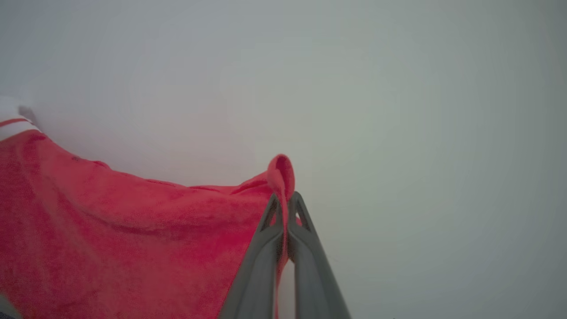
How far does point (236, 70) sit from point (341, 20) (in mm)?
135

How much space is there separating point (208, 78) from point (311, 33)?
0.135m

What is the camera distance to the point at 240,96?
267mm

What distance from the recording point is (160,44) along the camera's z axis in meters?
0.277

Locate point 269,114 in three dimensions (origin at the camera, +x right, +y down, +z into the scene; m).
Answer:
(-0.017, -0.051, 0.262)

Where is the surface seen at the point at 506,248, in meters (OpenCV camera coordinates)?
(0.236, 0.096, 0.221)

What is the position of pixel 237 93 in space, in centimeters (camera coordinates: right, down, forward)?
(-5.7, -7.9, 26.7)

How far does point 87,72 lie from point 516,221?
536 millimetres

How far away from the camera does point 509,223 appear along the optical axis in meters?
0.219

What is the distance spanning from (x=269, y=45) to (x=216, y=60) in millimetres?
68

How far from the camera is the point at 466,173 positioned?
228 millimetres

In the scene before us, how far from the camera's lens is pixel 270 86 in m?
0.261

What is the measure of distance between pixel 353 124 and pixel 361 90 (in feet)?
0.130

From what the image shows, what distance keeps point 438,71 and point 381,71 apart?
5.9 cm

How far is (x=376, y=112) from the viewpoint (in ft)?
0.803

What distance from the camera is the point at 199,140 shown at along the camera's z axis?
26.7cm

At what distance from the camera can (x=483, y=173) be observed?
0.225 metres

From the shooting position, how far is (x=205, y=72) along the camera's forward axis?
0.273 meters
